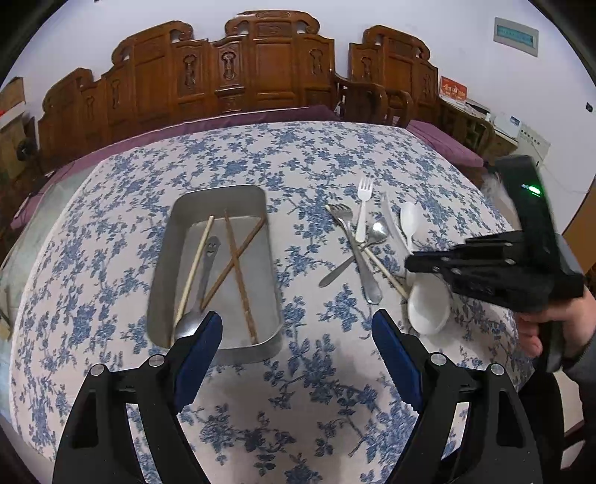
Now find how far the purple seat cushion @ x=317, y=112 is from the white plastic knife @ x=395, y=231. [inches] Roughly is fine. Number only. 39
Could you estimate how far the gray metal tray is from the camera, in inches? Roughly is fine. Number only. 12
